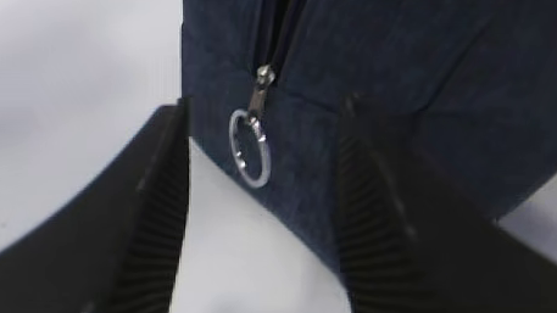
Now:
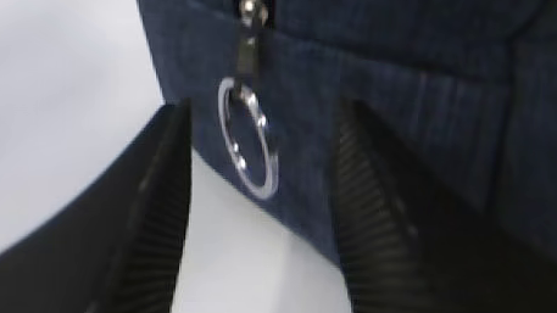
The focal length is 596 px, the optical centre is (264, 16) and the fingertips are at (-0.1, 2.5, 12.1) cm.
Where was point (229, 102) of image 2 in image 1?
[237, 124]
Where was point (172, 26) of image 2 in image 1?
[206, 74]
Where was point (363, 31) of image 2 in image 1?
[332, 98]
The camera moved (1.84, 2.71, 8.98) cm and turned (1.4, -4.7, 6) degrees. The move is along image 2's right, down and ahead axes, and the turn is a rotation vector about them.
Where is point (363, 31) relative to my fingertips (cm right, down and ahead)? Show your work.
In image 1: (332, 98)
Lens distortion: small
With the camera's turn undone = (332, 98) rotated by (-1.4, 4.7, -6) degrees = (392, 104)
Disparity in y = 104 - 31 = 73 px
Pixels from centre = 104 - 16 = 88 px
Depth = (focal length * move down - pixels from centre * move ahead) / disparity = (596 * 2.71 - 88 * 8.98) / 73 = (1615.16 - 790.24) / 73 = 824.92 / 73 = 11.3 cm
Right of the camera = (x - centre x) * depth / focal length = (363 - 264) * 11.3 / 596 = 1.9 cm
Down from the camera = (y - centre y) * depth / focal length = (31 - 16) * 11.3 / 596 = 0.3 cm
From the fingertips = (right, down, depth) - fingertips = (1.9, 0.3, 11.3) - (-0.1, 2.5, 12.1) = (2.0, -2.2, -0.8) cm
Is that point where the fingertips would close? no
